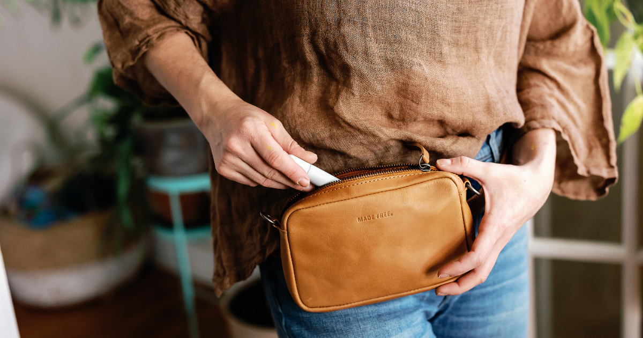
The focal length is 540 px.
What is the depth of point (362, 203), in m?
0.491
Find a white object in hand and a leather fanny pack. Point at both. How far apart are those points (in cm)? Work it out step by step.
White object in hand: pixel (315, 173), depth ≈ 50.1 cm
Leather fanny pack: pixel (373, 234), depth ≈ 49.9 cm
Offset in the image plane ≈ 7.8 cm
Depth offset = 50.1 - 49.9 = 0.2 cm
Total distance = √(offset in the image plane² + depth offset²) = √(7.8² + 0.2²) = 7.8 cm
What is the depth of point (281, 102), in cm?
52.7
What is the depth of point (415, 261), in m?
0.517
